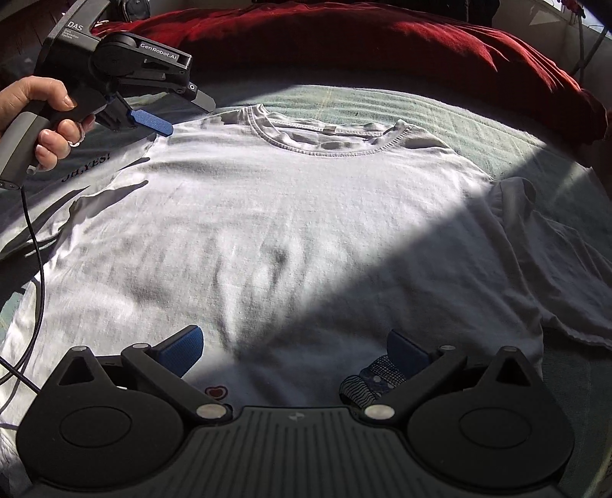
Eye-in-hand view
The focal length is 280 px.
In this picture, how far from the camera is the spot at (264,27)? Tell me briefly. Approximately 42.3 cm.
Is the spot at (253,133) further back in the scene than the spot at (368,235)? yep
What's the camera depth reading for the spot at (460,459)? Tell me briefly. Approximately 3.7 cm.
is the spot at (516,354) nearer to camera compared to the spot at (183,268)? yep
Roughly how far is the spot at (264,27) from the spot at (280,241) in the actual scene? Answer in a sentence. It comes to 50.5 cm.
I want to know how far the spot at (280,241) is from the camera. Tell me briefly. 21.5 cm, roughly.
